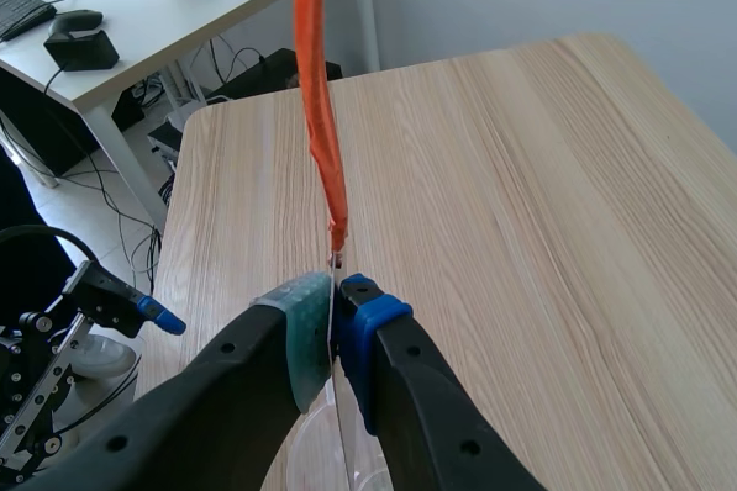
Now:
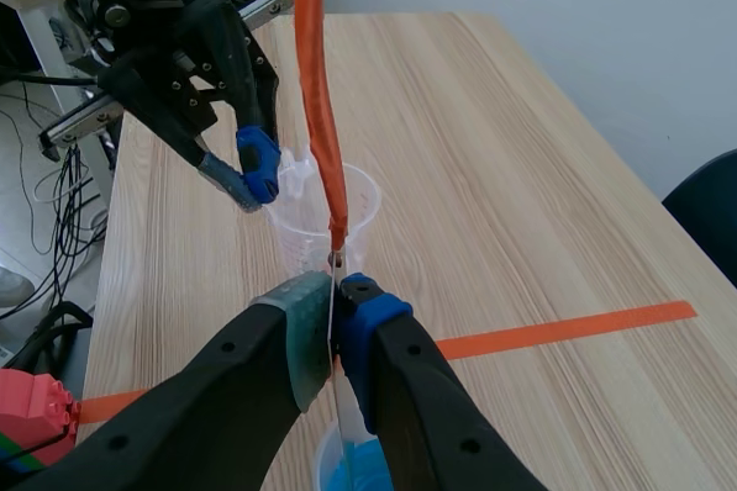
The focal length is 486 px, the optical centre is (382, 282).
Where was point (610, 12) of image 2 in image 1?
out of view
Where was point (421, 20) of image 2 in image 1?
[516, 57]
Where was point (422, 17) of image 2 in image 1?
[518, 53]
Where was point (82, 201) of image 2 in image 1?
hidden
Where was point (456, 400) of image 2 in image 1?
on the gripper
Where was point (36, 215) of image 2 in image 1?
[138, 273]
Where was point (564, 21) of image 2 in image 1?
[717, 21]
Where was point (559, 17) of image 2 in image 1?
[709, 17]
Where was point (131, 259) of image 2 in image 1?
hidden
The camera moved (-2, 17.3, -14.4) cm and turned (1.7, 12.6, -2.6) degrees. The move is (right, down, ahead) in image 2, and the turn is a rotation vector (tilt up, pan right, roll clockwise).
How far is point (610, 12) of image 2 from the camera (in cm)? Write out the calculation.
Same point in image 1: out of view, so can't triangulate
Depth ~ 86.2 cm
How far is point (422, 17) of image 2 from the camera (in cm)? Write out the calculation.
Same point in image 1: (518, 53)
Lens distortion: small
Corrected for the turn = (518, 53) rotated by (-1.7, -12.6, 2.6) degrees = (416, 82)
Disparity in y = 82 - 17 = 65 px
Pixels from centre = 82 - 282 = -200 px
Depth = (focal length * move down - pixels from centre * move ahead) / disparity = (486 * 17.3 - (-200) * (-14.4)) / 65 = (8407.8 - 2880) / 65 = 5527.8 / 65 = 85.0 cm
